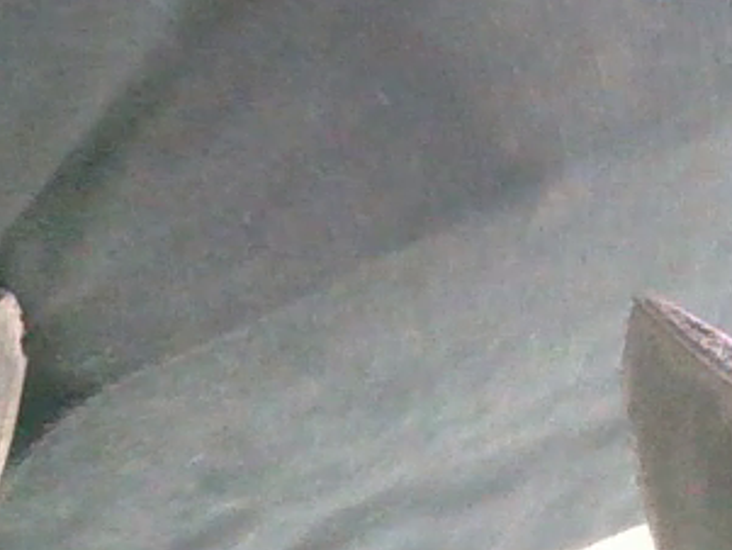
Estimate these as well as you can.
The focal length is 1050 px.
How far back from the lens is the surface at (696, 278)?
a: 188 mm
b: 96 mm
a
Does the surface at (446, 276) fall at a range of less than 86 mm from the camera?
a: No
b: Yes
a
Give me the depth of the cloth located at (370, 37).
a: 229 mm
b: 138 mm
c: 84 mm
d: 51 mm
b
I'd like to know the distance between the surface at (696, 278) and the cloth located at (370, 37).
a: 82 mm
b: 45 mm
a
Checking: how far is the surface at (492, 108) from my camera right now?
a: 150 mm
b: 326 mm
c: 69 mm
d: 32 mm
a
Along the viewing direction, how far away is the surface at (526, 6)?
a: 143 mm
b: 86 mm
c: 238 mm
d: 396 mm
a
